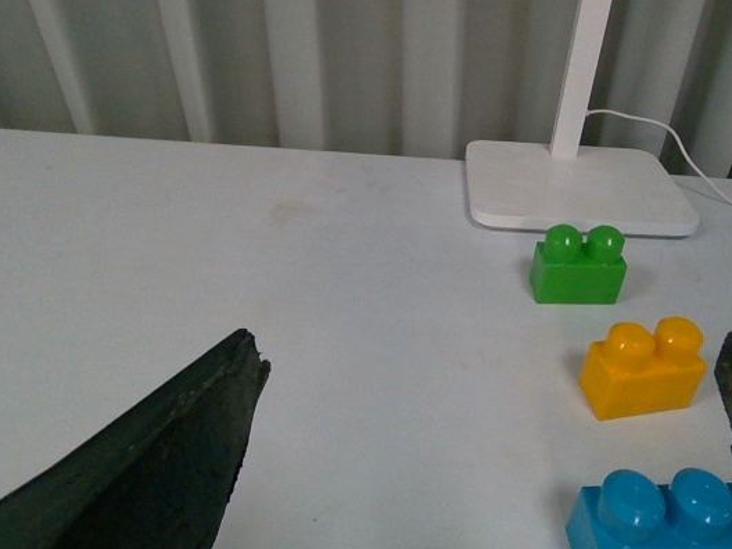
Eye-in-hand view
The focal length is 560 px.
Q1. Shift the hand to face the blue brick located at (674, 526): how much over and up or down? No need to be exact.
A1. Right by 9 cm, down by 15 cm.

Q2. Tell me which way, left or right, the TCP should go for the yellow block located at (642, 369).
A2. Right.

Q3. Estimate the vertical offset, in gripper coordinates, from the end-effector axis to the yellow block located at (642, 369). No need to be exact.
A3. Down by 15 cm.

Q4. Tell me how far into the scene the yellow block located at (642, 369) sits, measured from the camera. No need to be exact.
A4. 32 cm.

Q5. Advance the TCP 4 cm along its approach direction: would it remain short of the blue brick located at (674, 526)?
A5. Yes.

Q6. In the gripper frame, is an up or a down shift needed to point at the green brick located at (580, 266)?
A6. Down.

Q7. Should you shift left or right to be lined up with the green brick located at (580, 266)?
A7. Right.

